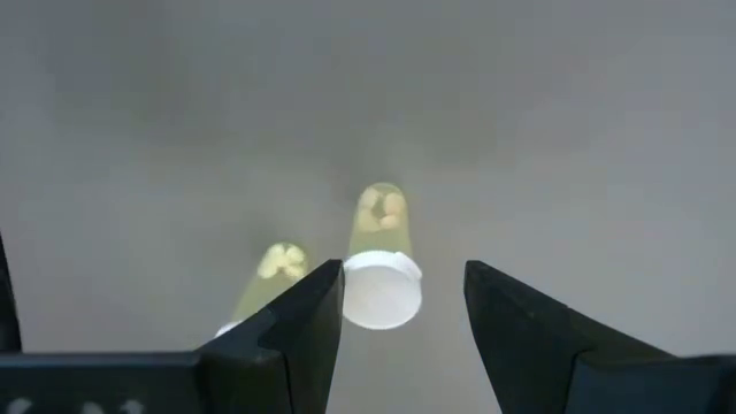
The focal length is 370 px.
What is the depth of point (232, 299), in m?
0.197
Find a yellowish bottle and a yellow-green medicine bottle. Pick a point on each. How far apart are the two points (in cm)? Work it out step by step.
Yellowish bottle: pixel (282, 270), depth ≈ 16.4 cm
Yellow-green medicine bottle: pixel (382, 304), depth ≈ 10.6 cm
Offset in the image plane ≈ 4.2 cm
Depth offset = 16.4 - 10.6 = 5.8 cm
Straight-line distance = √(offset in the image plane² + depth offset²) = √(4.2² + 5.8²) = 7.2 cm
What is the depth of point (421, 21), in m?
0.130
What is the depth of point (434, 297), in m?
0.191
